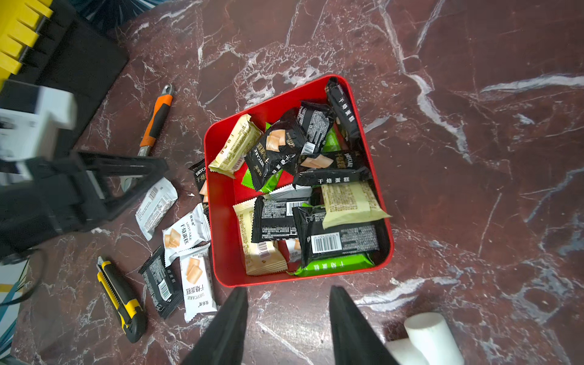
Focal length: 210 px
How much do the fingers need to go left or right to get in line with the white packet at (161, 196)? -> Approximately 20.5cm left.
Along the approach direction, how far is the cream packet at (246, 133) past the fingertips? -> I'd say 19.4cm.
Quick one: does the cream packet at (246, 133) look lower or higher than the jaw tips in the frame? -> The cream packet at (246, 133) is higher in the frame.
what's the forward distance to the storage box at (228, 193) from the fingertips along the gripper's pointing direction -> 18.5cm or so.
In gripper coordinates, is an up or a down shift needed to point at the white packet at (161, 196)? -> Move the gripper down.
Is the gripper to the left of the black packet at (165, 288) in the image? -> No.
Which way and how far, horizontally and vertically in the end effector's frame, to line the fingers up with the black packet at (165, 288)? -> The gripper should go 17.9cm left and 17.8cm down.
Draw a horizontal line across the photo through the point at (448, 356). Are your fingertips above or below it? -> In the photo, the fingertips are above the point at (448, 356).
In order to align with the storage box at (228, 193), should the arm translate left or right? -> I'd say left.
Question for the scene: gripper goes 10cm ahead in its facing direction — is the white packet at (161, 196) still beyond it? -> Yes.
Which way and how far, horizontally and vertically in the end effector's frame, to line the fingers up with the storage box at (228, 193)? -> It's 8.4cm left and 5.6cm down in the gripper's frame.
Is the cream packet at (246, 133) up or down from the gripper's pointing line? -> The gripper should go up.
